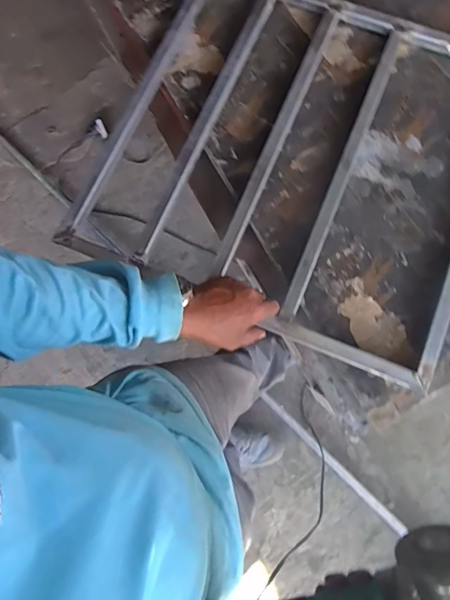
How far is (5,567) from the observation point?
242mm

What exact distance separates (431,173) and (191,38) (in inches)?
17.61

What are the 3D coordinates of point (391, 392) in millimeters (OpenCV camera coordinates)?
(227, 122, 567)

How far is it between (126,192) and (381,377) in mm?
1237

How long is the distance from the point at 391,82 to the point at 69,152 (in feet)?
3.830

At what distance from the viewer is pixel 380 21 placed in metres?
0.637

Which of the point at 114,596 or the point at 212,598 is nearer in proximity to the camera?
the point at 114,596

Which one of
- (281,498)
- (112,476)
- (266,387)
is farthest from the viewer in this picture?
(281,498)

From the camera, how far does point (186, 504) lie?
40.0cm

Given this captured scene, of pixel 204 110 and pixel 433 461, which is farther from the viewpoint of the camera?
pixel 433 461

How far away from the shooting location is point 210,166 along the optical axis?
0.652m

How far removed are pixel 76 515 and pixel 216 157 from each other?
509 mm

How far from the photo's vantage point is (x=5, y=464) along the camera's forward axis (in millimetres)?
263

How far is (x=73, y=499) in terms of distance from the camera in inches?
11.96

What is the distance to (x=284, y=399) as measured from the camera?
131.4 centimetres

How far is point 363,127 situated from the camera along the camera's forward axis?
611 millimetres

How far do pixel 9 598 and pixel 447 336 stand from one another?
53.4 centimetres

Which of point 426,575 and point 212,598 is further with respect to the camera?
point 212,598

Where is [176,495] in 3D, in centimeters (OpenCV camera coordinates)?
(-3.8, 16.3, 38.6)

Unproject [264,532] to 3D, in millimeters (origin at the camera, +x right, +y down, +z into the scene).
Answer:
(121, 641, 1250)

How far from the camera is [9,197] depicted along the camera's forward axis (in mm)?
1557

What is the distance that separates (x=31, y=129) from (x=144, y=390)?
52.50 inches

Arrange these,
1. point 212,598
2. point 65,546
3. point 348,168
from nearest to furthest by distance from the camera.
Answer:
point 65,546
point 212,598
point 348,168
